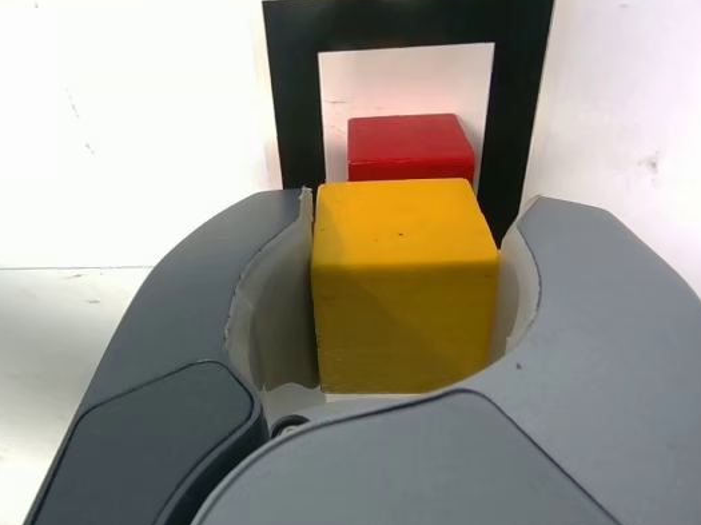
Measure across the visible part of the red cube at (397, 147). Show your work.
True size ~ 4.0 cm
Endpoints: (347, 147), (470, 147)
Apparent size = 470 - 347 = 123 px
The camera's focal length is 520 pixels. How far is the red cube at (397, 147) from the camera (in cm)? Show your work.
Distance from the camera = focal length * true size / apparent size = 520 * 4.0 / 123 = 16.9 cm
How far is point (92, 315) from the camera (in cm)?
26.4
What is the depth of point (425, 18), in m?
0.18
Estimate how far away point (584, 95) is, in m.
0.19
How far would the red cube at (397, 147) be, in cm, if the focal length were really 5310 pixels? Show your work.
Distance from the camera = focal length * true size / apparent size = 5310 * 4.0 / 123 = 172.7 cm
